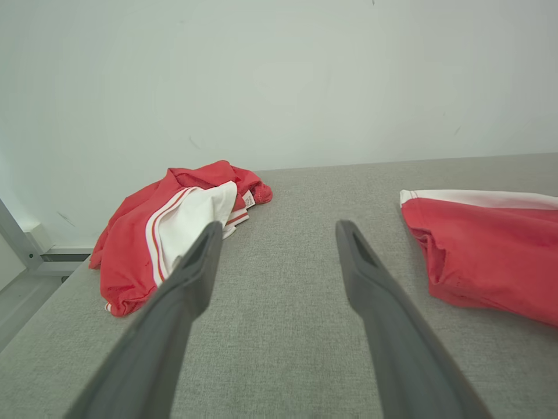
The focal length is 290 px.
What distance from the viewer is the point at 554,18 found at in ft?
1.619

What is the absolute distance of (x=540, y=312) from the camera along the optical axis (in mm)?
179

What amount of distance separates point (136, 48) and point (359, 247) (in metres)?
0.682

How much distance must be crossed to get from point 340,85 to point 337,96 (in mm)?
22

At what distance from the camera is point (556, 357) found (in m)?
0.176

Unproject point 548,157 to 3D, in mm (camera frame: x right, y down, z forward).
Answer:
(404, -78, 416)

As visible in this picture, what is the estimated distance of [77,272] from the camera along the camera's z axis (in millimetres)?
333

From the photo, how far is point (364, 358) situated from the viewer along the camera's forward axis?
0.194m

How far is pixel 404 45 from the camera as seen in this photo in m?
0.541

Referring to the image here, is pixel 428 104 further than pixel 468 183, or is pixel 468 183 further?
pixel 428 104

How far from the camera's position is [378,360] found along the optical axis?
74 millimetres

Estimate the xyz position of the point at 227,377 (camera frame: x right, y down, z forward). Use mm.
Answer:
(-37, 121, 196)

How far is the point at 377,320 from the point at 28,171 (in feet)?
3.258

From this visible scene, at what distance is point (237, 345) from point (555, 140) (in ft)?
2.504

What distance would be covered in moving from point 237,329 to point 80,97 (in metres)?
0.696

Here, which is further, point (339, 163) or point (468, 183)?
point (339, 163)

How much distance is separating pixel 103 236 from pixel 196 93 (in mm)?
391

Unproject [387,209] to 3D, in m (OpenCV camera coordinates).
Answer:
(0.126, 0.000, 0.330)

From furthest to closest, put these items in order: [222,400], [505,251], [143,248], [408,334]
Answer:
[143,248] → [505,251] → [222,400] → [408,334]

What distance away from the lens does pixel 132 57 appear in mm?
597

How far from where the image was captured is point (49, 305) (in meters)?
0.291

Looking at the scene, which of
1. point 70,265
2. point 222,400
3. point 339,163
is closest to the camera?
point 222,400

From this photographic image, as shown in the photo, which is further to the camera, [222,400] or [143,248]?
[143,248]
